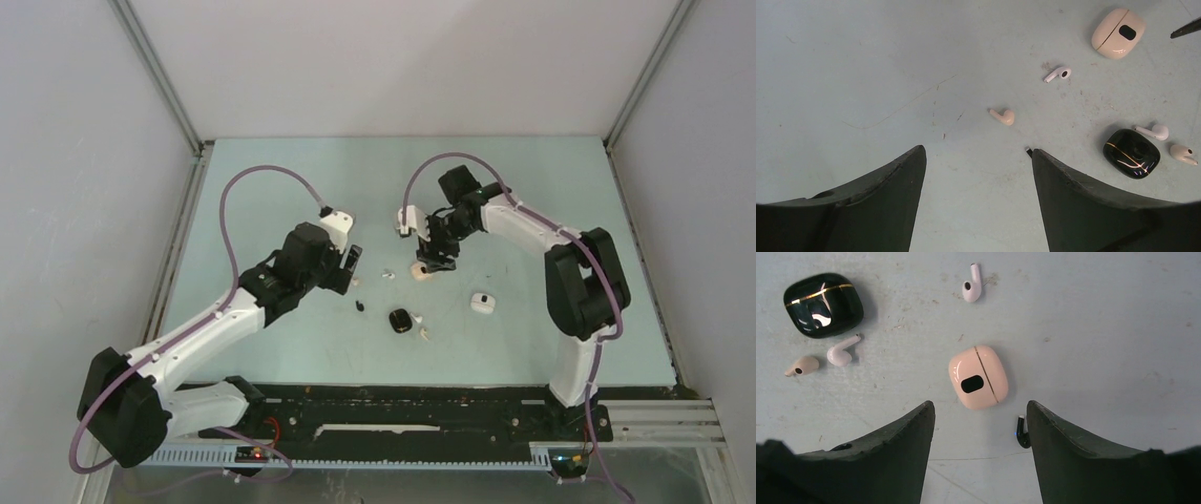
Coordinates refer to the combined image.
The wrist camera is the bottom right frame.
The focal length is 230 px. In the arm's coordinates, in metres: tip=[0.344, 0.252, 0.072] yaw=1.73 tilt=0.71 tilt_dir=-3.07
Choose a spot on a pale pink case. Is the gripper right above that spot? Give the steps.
Pale pink case: at (977, 378)
Going straight down, the gripper lands at: (976, 391)
Error right in the picture ≈ 0.001 m
Error up in the picture ≈ 0.012 m
Picture right, in the arm's axes = (cos(yaw), sin(yaw)) = (cos(1.73), sin(1.73)) = (-0.159, 0.987)
Picture up, in the arm's axes = (-sin(yaw), cos(yaw)) = (-0.987, -0.159)
Move = error right × picture right + error up × picture up = 0.001 × (-0.159, 0.987) + 0.012 × (-0.987, -0.159) = (-0.012, -0.001) m
Target = tip + move = (0.344, 0.252) + (-0.012, -0.001) = (0.332, 0.251) m
Distance to move = √((-0.012)² + (-0.001)²) = 0.012 m
Lined up (within 0.02 m)? 0.012 < 0.02, so yes
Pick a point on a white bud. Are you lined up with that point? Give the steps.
White bud: at (971, 285)
Going straight down, the gripper lands at: (976, 391)
Error right in the picture ≈ -0.002 m
Error up in the picture ≈ 0.085 m
Picture right, in the arm's axes = (cos(yaw), sin(yaw)) = (cos(1.73), sin(1.73)) = (-0.159, 0.987)
Picture up, in the arm's axes = (-sin(yaw), cos(yaw)) = (-0.987, -0.159)
Move = error right × picture right + error up × picture up = -0.002 × (-0.159, 0.987) + 0.085 × (-0.987, -0.159) = (-0.084, -0.015) m
Target = tip + move = (0.344, 0.252) + (-0.084, -0.015) = (0.260, 0.237) m
Distance to move = √((-0.084)² + (-0.015)²) = 0.085 m
Lined up (within 0.02 m)? 0.085 ≥ 0.02, so no
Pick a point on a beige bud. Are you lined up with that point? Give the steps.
Beige bud: at (803, 365)
Going straight down, the gripper lands at: (976, 391)
Error right in the picture ≈ -0.143 m
Error up in the picture ≈ 0.025 m
Picture right, in the arm's axes = (cos(yaw), sin(yaw)) = (cos(1.73), sin(1.73)) = (-0.159, 0.987)
Picture up, in the arm's axes = (-sin(yaw), cos(yaw)) = (-0.987, -0.159)
Move = error right × picture right + error up × picture up = -0.143 × (-0.159, 0.987) + 0.025 × (-0.987, -0.159) = (-0.002, -0.145) m
Target = tip + move = (0.344, 0.252) + (-0.002, -0.145) = (0.342, 0.107) m
Distance to move = √((-0.002)² + (-0.145)²) = 0.145 m
Lined up (within 0.02 m)? 0.145 ≥ 0.02, so no
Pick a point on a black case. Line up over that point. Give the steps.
Black case: at (823, 305)
Going straight down, the gripper lands at: (976, 391)
Error right in the picture ≈ -0.114 m
Error up in the picture ≈ 0.071 m
Picture right, in the arm's axes = (cos(yaw), sin(yaw)) = (cos(1.73), sin(1.73)) = (-0.159, 0.987)
Picture up, in the arm's axes = (-sin(yaw), cos(yaw)) = (-0.987, -0.159)
Move = error right × picture right + error up × picture up = -0.114 × (-0.159, 0.987) + 0.071 × (-0.987, -0.159) = (-0.052, -0.124) m
Target = tip + move = (0.344, 0.252) + (-0.052, -0.124) = (0.292, 0.128) m
Distance to move = √((-0.052)² + (-0.124)²) = 0.134 m
Already lined up (within 0.02 m)? 0.134 ≥ 0.02, so no
